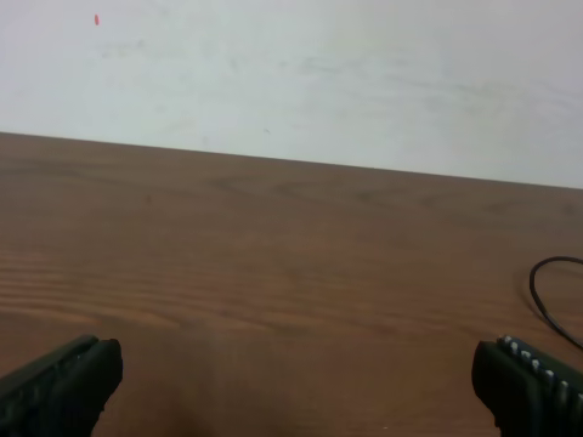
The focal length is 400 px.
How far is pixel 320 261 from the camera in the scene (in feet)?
1.343

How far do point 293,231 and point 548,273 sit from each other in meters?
0.295

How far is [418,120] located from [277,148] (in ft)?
0.721

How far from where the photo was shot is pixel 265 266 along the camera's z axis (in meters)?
0.392

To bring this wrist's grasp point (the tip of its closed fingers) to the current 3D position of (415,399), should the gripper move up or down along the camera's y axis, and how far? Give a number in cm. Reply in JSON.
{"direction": "down", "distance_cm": 9.8}

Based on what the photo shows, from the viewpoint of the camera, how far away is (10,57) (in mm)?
522

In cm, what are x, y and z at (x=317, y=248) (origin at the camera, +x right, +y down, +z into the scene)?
(2.9, 3.2, 43.0)

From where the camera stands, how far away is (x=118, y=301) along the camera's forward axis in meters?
0.330

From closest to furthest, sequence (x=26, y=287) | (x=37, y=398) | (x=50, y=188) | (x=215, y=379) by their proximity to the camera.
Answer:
(x=37, y=398)
(x=215, y=379)
(x=26, y=287)
(x=50, y=188)

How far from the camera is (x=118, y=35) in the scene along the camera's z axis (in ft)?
1.695

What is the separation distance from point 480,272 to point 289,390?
26.4 centimetres

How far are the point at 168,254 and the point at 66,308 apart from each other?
10.1 centimetres

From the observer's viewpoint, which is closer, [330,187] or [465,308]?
[465,308]

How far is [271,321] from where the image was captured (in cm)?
33.1

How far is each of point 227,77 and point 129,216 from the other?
0.798ft

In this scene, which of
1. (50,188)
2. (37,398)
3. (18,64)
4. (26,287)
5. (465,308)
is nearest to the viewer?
(37,398)

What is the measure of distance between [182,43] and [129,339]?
397 millimetres

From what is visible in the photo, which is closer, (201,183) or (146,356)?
(146,356)

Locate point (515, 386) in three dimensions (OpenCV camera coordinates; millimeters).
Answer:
(43, 33, 75)

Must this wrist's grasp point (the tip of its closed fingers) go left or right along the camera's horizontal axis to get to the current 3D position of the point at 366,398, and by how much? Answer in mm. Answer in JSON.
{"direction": "right", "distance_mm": 52}

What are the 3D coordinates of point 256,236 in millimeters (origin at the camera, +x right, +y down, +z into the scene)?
(-38, 19, 434)

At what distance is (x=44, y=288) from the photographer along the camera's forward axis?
332mm

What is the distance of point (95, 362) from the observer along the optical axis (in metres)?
0.082

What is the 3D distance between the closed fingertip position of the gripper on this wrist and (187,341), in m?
0.231

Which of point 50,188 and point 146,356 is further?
point 50,188

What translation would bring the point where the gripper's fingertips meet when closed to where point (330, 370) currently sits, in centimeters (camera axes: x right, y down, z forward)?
(2.9, 8.1, 20.0)

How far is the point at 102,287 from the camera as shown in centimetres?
34.1
